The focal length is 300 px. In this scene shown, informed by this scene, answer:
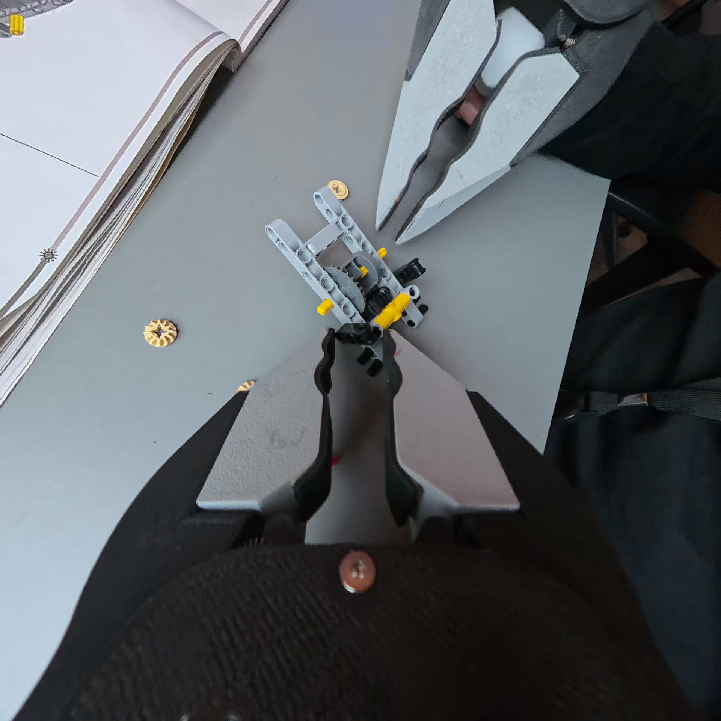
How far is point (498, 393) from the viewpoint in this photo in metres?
0.186

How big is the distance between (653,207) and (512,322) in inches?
10.01

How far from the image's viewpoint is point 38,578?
0.359ft

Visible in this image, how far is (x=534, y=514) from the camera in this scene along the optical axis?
0.203 feet

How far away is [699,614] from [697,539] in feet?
0.129

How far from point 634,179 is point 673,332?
0.588ft

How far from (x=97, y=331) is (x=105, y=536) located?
0.084m

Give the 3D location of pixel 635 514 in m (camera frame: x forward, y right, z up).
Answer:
(0.188, 0.171, -0.096)

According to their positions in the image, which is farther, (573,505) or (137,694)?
(573,505)

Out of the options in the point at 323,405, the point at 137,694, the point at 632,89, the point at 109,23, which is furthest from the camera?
the point at 632,89

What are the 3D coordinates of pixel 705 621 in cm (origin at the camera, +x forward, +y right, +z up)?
(16.4, 18.7, -14.2)

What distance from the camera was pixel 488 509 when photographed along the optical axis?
6.3cm

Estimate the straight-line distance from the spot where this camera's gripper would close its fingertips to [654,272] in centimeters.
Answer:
45.3

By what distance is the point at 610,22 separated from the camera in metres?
0.122

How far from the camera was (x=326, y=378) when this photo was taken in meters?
0.109

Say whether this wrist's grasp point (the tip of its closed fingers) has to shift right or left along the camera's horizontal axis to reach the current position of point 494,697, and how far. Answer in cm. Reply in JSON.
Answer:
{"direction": "right", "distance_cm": 1.7}

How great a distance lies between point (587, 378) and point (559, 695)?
253 millimetres

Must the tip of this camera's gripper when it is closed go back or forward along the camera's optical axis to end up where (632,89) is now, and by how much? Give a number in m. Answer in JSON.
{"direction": "forward", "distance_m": 0.054}

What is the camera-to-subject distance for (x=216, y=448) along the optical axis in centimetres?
7.6

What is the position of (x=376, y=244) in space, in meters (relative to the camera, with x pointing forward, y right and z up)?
(0.184, 0.010, 0.071)

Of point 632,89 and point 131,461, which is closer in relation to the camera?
point 131,461

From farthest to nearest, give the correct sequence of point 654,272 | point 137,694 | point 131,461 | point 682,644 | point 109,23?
point 654,272 → point 682,644 → point 109,23 → point 131,461 → point 137,694

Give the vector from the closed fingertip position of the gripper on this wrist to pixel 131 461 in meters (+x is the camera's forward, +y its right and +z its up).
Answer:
(-0.027, -0.094, -0.057)

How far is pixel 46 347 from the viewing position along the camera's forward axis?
0.125 m

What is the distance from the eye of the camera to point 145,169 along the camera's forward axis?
0.147 m

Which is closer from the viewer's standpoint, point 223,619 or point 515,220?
point 223,619

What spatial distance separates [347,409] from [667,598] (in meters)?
0.216
